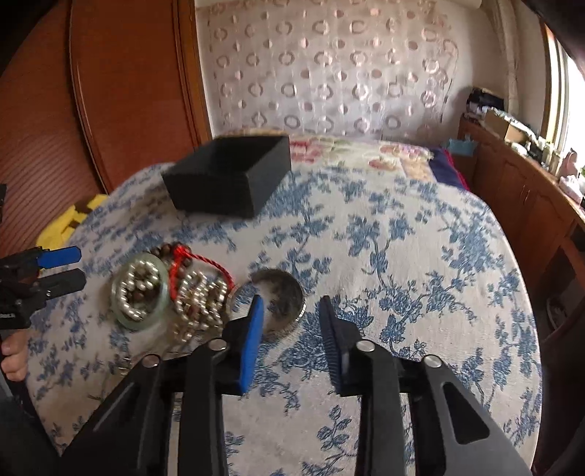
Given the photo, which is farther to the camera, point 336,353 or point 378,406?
point 336,353

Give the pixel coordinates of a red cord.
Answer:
(205, 261)

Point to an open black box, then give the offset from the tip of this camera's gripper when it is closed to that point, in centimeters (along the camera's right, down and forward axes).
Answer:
[227,179], offset (-6.7, -10.5, 8.7)

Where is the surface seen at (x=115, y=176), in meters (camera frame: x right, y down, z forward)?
(-0.799, -0.320, 0.753)

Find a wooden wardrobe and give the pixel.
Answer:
(121, 92)

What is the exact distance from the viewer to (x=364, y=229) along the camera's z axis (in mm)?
222

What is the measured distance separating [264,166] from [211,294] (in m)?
0.148

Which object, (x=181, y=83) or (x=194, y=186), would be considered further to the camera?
(x=181, y=83)

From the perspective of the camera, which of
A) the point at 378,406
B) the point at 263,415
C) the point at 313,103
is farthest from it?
the point at 313,103

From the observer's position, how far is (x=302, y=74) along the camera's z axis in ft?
5.136

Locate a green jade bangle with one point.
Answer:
(121, 313)

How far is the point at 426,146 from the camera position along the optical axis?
1671mm

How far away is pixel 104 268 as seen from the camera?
20.7 centimetres

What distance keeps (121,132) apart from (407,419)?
1.232 m

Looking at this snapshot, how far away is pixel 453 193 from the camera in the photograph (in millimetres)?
267

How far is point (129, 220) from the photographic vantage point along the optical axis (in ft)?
0.903

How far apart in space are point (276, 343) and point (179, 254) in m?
0.116

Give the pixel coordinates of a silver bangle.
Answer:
(280, 304)

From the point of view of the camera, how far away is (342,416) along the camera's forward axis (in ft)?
0.347

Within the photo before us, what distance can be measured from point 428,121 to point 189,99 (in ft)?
6.284

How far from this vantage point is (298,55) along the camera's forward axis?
1441 mm

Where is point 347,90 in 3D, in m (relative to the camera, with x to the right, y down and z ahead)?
(0.489, -1.364, 1.586)
